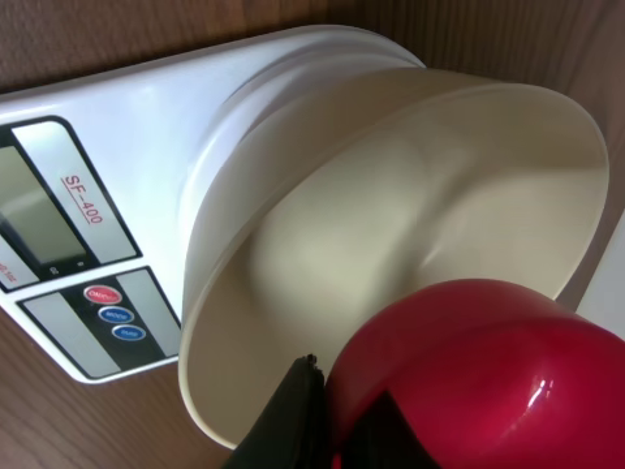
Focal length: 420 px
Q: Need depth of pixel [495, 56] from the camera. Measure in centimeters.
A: roughly 21.9 cm
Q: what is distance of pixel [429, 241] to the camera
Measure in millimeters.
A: roughly 217 mm
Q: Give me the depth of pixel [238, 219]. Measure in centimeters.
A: roughly 10.2 cm
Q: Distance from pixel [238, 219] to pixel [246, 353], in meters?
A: roughly 0.092 m
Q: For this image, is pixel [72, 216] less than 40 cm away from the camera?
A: yes
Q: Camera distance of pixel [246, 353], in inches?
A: roughly 7.0 in
